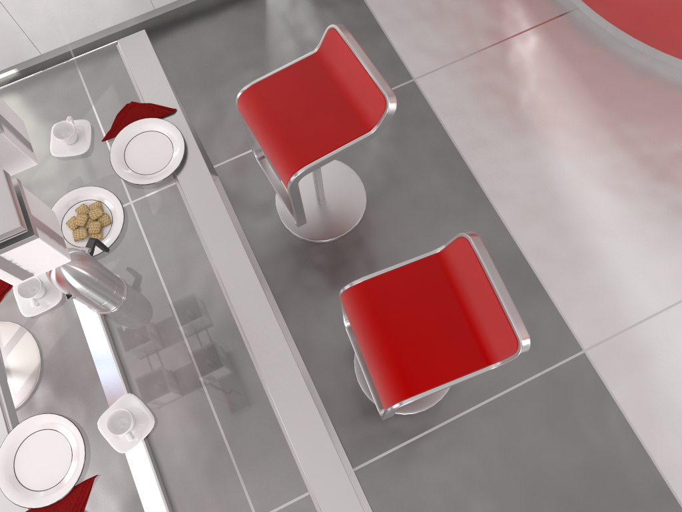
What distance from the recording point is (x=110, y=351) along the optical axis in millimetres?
1510

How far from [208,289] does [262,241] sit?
112cm

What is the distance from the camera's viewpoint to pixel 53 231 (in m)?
0.95

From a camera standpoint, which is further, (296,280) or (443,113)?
(443,113)

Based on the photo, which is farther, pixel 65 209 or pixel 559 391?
pixel 559 391

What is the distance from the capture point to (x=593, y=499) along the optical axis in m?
2.27

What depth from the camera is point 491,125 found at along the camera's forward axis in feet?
9.27

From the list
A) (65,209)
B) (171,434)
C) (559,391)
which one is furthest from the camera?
(559,391)

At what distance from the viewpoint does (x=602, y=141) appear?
278cm

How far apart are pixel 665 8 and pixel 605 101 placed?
45 centimetres

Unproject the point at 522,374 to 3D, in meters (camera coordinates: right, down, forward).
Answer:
(0.75, 0.49, 2.44)

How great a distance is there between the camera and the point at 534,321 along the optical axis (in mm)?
2508

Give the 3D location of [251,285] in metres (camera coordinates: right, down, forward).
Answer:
(-0.24, 0.08, 1.56)

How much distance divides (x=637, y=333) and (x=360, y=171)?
1.39 metres

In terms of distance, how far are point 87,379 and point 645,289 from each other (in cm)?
222

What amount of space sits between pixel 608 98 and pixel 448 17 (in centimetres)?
89

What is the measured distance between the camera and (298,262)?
8.63ft

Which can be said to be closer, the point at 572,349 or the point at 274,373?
the point at 274,373

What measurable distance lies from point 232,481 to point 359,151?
178 centimetres

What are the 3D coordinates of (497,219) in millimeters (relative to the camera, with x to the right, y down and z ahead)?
(705, -167, 2667)

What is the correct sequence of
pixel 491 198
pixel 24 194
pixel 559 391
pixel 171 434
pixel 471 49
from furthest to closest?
pixel 471 49 → pixel 491 198 → pixel 559 391 → pixel 171 434 → pixel 24 194

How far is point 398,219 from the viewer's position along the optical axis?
268 centimetres

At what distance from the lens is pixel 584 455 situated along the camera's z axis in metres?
2.33
